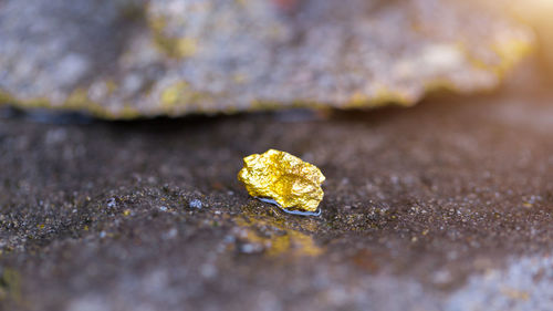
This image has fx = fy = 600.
How long is the gold nugget at <283, 180> at its longest point?
-> 0.6 in.
How much distance separates the camera from the gold nugget at <283, 180>?
A: 2.1 in
B: 4.2 in
C: 1.0 in
D: 0.5 in
-> B: 4.2 in
